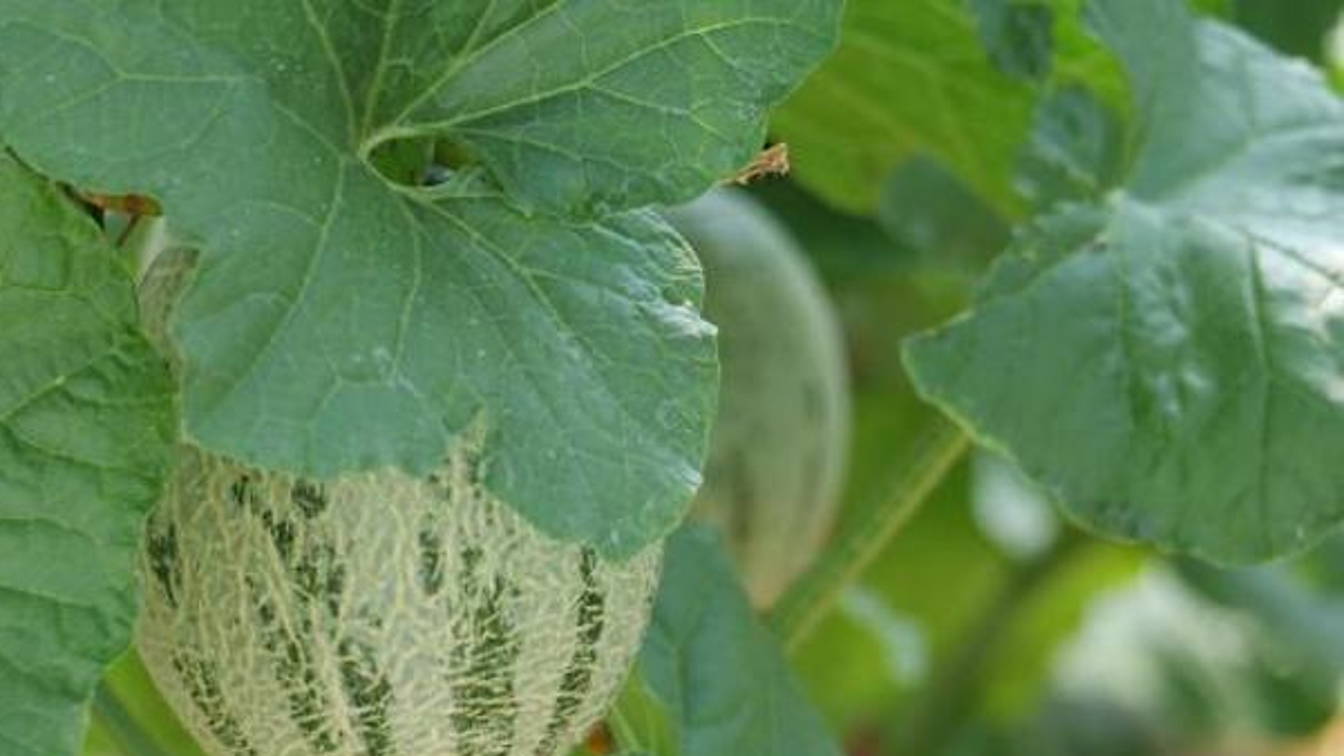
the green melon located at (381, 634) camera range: 97 cm
